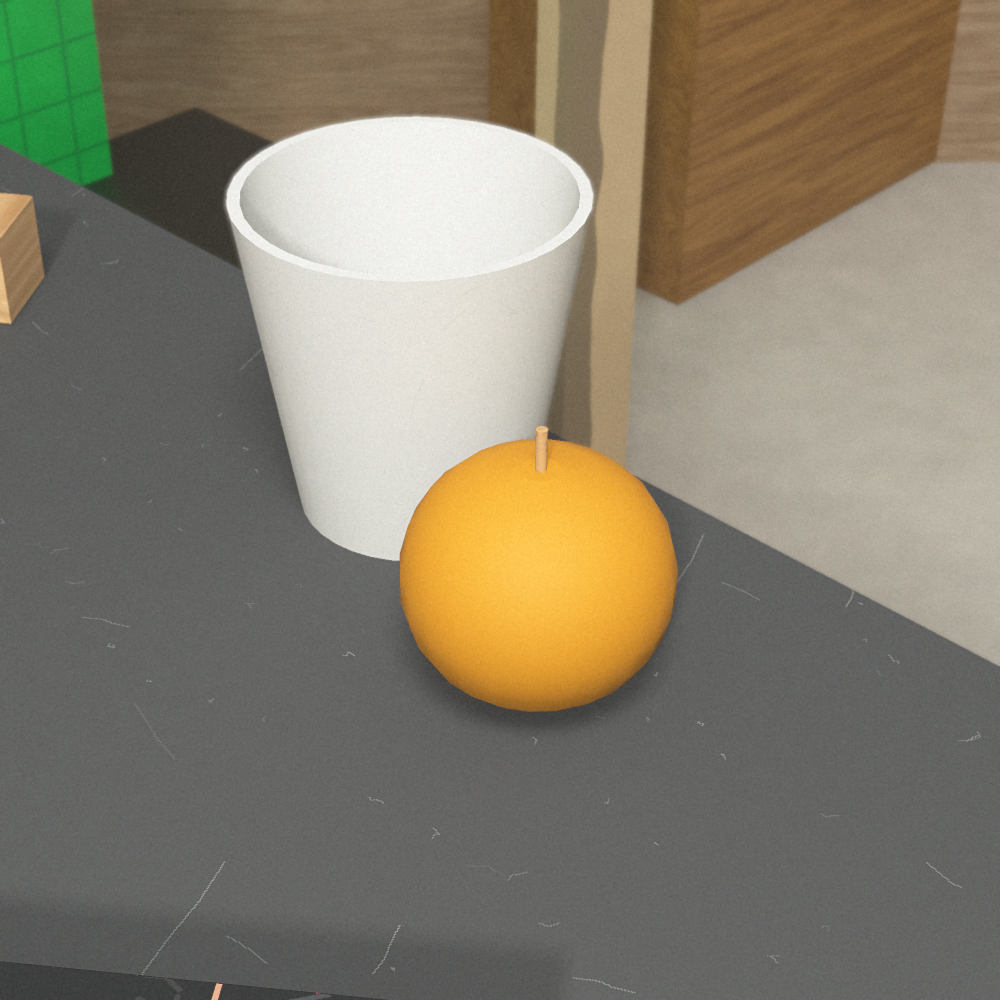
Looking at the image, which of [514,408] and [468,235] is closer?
[514,408]

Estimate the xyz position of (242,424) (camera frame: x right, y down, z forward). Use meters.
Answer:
(-0.070, -0.021, 0.512)

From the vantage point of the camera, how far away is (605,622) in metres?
0.387

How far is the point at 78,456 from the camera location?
1.635ft

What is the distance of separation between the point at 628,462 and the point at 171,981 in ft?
5.811

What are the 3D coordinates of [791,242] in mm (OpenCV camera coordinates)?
(389, -343, 2500)

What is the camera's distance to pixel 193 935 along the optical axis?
0.365 metres

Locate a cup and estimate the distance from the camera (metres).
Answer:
(406,341), 0.414 metres

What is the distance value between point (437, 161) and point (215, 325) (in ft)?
0.366

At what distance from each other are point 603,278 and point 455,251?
1318 mm

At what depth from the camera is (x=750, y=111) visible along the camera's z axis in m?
2.290

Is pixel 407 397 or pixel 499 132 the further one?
pixel 499 132

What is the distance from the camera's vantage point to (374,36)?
2.521 meters

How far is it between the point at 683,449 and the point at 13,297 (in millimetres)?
1581

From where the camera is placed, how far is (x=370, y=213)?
47.8cm

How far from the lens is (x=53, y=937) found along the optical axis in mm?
364

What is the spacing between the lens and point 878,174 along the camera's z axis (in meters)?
2.591

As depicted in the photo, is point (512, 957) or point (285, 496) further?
point (285, 496)
